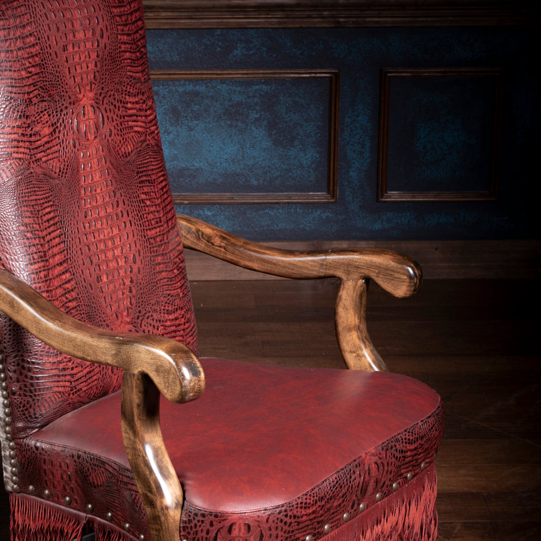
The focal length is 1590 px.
**For my depth test, please say which of the wooden armrest at (137,391) and the chair back is the farther object.**
Of the wooden armrest at (137,391) and the chair back, the one with the larger depth is the chair back.

